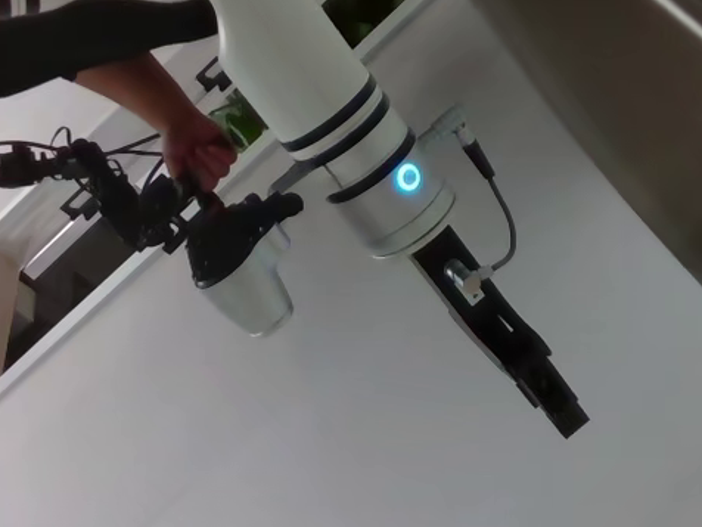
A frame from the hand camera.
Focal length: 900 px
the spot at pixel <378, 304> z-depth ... 83.5 cm
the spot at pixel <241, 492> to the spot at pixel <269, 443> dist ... 4.8 cm
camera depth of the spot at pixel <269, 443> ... 82.2 cm
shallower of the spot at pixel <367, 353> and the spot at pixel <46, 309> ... The spot at pixel <367, 353>
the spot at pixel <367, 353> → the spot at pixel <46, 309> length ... 83.1 cm
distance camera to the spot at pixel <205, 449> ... 86.6 cm
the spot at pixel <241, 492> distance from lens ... 81.0 cm
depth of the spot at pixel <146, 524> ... 85.7 cm
